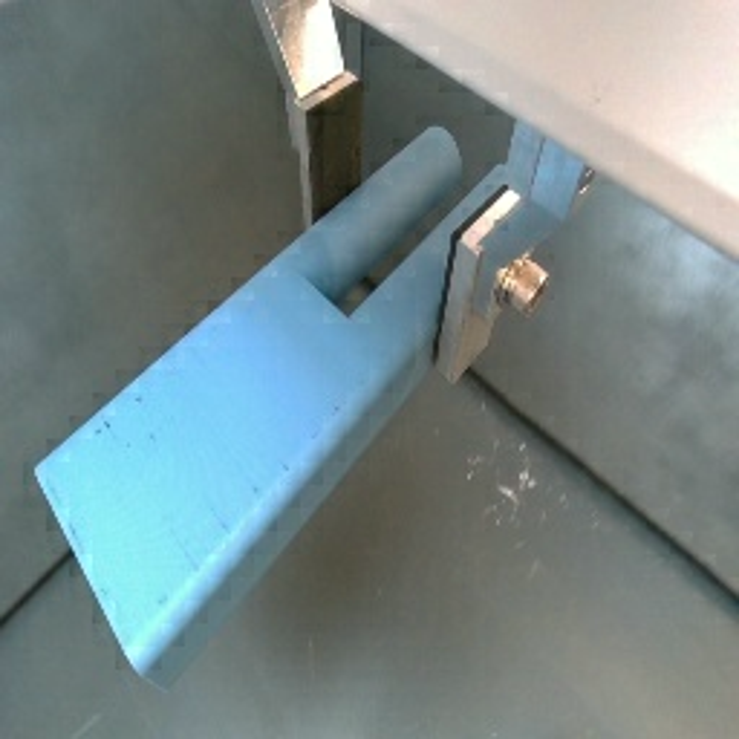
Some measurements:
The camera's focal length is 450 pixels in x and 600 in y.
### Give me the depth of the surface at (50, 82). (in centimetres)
about 25.5 centimetres

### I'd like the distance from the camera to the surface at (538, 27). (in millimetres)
about 63 millimetres

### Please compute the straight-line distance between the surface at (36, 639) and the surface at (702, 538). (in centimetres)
about 37.9 centimetres

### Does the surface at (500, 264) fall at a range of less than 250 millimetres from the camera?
yes

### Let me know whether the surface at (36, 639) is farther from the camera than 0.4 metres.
no

